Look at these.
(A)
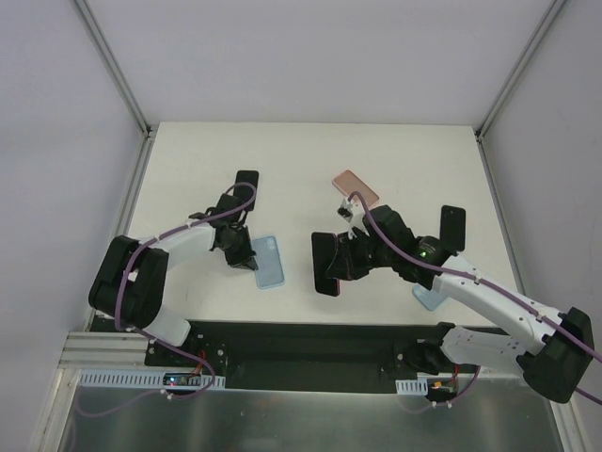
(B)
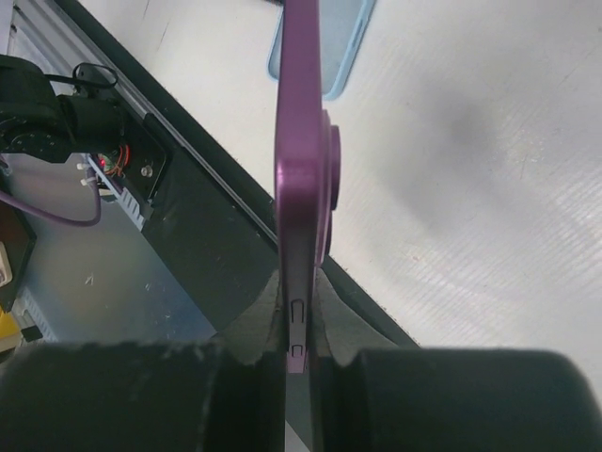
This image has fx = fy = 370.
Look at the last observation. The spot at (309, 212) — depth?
That's 64 millimetres.
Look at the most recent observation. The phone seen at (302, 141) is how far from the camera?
Maybe 61 millimetres.
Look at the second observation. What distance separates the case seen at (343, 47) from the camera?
Its depth is about 285 millimetres.
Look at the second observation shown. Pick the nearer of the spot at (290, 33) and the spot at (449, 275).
The spot at (290, 33) is in front.
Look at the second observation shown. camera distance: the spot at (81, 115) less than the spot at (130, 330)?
yes
